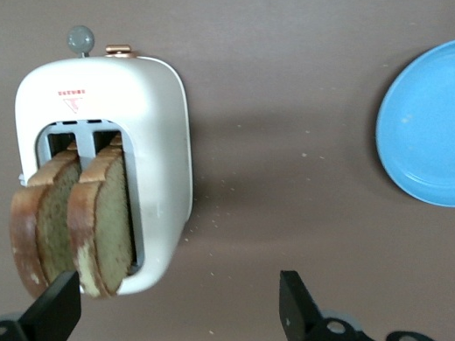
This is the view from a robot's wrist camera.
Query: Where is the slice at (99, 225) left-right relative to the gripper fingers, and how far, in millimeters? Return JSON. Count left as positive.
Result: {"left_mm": 63}
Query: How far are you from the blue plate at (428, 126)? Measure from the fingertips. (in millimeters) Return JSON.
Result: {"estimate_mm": 381}
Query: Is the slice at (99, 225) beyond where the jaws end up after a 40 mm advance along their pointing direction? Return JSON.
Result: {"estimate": true}
